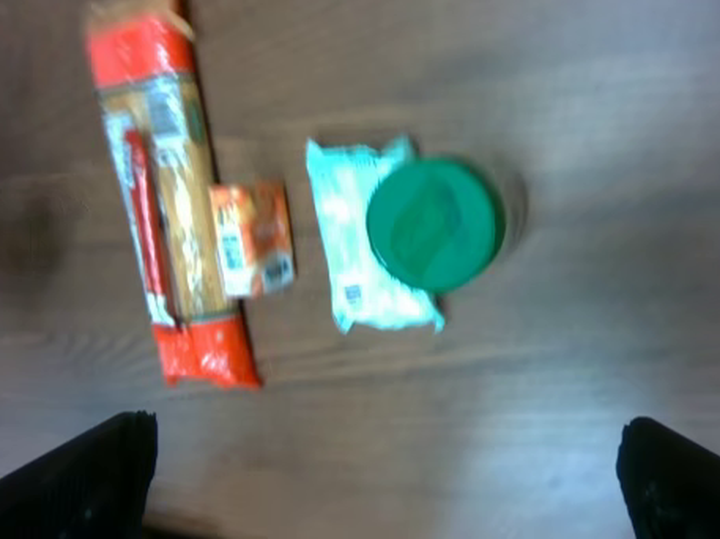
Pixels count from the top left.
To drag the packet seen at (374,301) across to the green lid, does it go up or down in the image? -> up
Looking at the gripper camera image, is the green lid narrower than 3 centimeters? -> Nope
